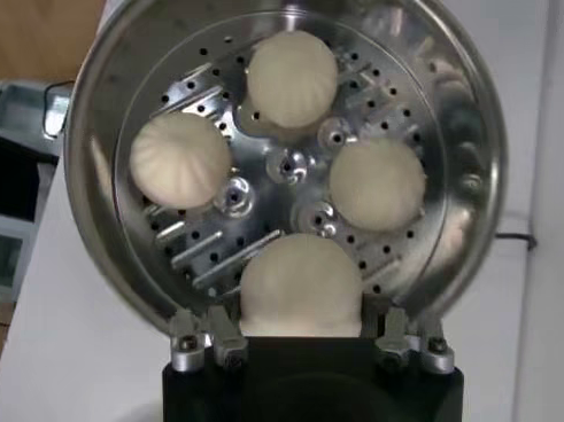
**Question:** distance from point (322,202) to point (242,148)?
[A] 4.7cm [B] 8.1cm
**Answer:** [B]

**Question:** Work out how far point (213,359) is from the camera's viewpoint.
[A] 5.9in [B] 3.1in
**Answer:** [A]

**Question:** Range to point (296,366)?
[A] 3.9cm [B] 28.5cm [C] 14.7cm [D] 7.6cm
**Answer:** [C]

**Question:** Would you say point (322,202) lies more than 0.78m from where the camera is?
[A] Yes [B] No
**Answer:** [B]

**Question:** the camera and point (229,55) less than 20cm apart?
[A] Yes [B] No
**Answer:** [B]

